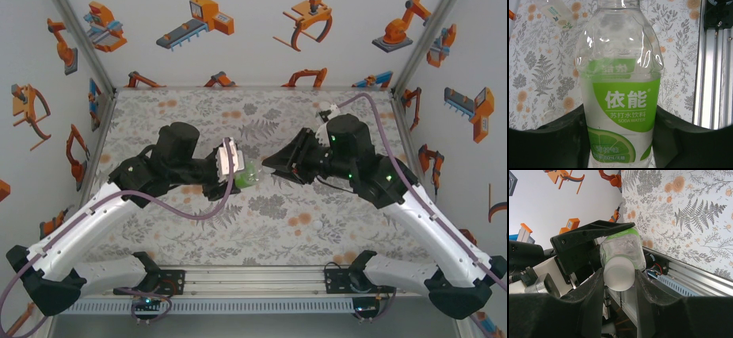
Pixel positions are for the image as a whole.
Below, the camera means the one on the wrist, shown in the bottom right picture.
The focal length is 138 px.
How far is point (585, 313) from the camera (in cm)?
6.6
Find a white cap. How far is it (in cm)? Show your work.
Location: (618, 269)
Edges: (619, 256), (619, 291)
Span in the image = 291 - 256 = 35 px
Real span ≈ 3.4 cm
Distance from the camera = focal length · real span / span in the image = 138 · 3.4 / 35 = 13.4 cm
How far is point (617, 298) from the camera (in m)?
1.154
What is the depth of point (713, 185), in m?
0.352
